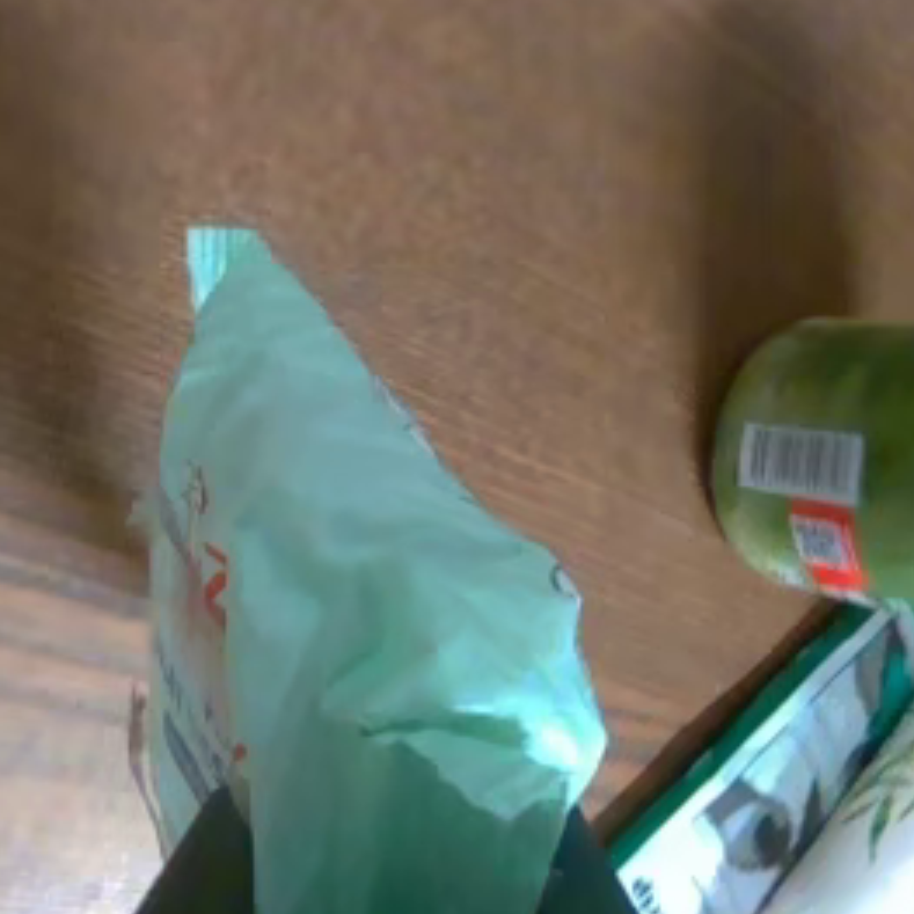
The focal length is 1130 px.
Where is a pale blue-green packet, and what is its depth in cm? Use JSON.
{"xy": [370, 686], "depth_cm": 8.0}
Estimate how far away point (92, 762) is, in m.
0.200
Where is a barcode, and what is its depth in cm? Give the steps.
Position in the image: (794, 460)
Opposite edges: (743, 459), (861, 470)
Span in pixels = sqrt((861 - 743)**2 + (470 - 459)**2) = 119 px
Actual span ~ 2.7 cm
Depth = focal length * actual span / span in pixels = 1130 * 2.7 / 119 = 25.6 cm
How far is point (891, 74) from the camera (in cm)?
30.2
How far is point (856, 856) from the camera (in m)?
0.278
